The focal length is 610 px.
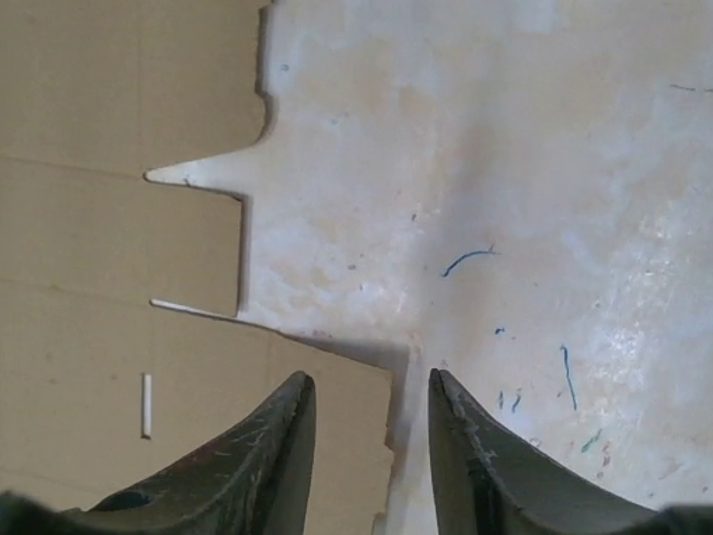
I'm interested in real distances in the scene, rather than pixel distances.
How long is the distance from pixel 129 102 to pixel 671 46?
18.2 centimetres

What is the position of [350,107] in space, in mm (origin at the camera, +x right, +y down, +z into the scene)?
(-2, -53, 206)

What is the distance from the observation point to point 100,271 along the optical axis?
245 millimetres

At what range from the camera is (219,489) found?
76 millimetres

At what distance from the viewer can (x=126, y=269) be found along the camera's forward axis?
24.1cm

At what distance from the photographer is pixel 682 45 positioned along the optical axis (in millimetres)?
177

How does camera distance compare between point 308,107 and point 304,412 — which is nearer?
point 304,412

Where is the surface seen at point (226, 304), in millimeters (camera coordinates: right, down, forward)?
(-49, 14, 233)

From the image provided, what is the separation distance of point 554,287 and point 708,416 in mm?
69

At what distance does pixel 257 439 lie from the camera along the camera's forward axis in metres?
0.097

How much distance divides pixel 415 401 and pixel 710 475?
0.107 metres

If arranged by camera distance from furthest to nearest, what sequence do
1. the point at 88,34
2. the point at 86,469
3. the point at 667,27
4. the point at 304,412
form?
the point at 86,469
the point at 88,34
the point at 667,27
the point at 304,412

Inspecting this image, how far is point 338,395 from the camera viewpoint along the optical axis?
0.231 metres

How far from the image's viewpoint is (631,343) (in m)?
0.200

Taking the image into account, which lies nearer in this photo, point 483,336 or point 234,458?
point 234,458

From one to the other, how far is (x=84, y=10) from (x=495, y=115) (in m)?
0.149

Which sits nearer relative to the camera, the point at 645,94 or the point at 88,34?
the point at 645,94

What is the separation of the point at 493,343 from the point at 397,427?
50mm

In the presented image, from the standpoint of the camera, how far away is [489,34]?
0.190m

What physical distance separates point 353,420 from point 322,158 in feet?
0.325

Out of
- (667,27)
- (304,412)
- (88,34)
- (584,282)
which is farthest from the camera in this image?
(88,34)

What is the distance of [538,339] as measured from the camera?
207 millimetres

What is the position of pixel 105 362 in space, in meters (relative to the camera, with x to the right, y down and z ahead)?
(-0.104, 0.039, 0.254)
